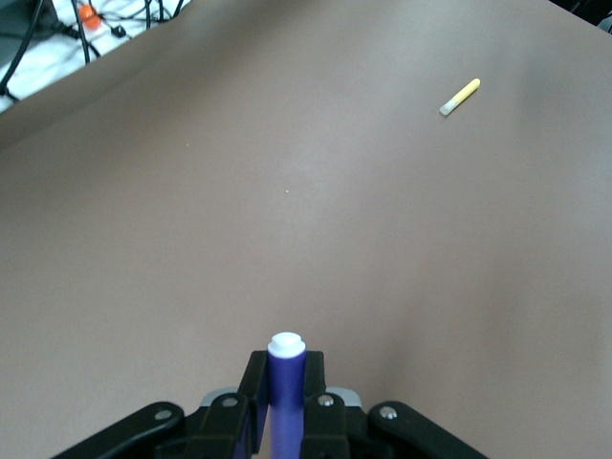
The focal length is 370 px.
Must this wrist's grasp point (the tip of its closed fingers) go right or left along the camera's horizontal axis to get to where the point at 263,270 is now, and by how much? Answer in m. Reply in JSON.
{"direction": "left", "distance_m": 0.036}

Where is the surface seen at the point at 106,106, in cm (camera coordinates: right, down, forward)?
(-23.9, -15.0, 43.4)

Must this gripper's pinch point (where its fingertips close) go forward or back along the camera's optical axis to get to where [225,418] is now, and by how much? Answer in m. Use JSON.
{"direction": "back", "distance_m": 0.056}

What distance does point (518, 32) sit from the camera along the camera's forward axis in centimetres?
75.9

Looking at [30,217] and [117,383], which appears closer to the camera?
[117,383]

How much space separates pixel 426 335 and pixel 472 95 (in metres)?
0.43

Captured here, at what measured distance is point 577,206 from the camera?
1.743ft

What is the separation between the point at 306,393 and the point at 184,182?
0.33m

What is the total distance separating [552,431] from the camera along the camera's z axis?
14.24 inches

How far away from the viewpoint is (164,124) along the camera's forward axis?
44.1 centimetres

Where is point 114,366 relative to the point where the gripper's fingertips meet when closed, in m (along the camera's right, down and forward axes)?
(-0.151, 0.048, 0.141)

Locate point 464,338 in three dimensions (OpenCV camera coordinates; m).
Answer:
(0.164, 0.111, 0.391)

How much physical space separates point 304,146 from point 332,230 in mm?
127

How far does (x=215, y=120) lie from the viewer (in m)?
0.46

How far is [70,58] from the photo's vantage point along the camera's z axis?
0.46 m

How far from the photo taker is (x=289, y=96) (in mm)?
520

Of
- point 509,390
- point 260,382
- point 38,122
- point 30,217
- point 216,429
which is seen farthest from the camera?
point 38,122

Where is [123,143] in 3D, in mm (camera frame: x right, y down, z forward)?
(-208, -101, 413)

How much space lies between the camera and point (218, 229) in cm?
38.7

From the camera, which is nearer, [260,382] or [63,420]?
[260,382]

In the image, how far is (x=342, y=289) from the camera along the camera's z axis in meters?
0.39

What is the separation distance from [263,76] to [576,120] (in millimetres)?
544

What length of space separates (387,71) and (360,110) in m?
0.12

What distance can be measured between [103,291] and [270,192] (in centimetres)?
19.6

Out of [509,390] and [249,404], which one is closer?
[249,404]

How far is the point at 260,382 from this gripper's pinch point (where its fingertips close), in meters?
0.03

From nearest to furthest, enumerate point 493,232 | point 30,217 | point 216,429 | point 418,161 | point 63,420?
1. point 216,429
2. point 63,420
3. point 30,217
4. point 493,232
5. point 418,161
